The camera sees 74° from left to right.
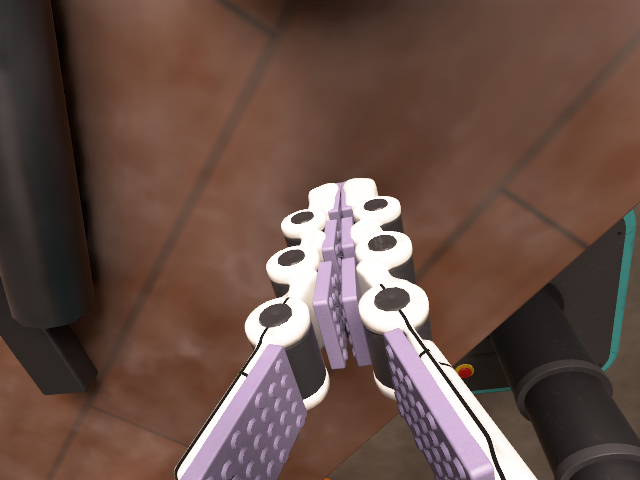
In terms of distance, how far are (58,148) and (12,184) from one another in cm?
1.9

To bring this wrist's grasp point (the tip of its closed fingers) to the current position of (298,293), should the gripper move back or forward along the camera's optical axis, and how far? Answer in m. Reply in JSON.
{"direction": "back", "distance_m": 0.045}

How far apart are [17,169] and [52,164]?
10mm

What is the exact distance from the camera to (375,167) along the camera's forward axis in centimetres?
16.4

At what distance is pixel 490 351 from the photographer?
3.448 ft

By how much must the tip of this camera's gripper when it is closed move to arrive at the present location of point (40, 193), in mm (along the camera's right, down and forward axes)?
(-107, -12, -1)

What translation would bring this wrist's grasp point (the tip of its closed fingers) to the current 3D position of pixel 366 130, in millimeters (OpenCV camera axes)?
(8, -37, 8)

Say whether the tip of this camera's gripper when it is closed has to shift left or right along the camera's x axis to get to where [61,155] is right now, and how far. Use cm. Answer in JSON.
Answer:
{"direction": "left", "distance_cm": 10.1}

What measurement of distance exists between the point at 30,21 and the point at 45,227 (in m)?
0.068

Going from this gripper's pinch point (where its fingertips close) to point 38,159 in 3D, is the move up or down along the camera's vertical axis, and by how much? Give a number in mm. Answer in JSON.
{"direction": "up", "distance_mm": 23}

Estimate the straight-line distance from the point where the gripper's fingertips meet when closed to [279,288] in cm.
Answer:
4.5

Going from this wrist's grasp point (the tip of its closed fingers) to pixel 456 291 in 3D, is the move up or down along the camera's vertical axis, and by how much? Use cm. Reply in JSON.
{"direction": "down", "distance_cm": 2.7}

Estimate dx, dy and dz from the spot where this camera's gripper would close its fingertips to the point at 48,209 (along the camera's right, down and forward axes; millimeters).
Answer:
(-107, -7, 4)

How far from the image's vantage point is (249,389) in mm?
79

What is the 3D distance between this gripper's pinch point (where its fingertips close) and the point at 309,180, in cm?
3.1

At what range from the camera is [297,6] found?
5.46 inches

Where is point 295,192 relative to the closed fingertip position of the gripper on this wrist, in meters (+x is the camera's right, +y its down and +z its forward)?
(-0.019, -0.015, 0.022)

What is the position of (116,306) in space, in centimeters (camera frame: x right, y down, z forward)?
(-10.0, 3.3, 20.8)

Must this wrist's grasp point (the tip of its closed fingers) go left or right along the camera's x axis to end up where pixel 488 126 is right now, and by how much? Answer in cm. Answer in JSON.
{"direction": "right", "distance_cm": 5.2}

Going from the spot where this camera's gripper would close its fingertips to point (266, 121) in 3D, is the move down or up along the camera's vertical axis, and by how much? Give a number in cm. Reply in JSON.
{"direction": "up", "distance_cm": 4.0}
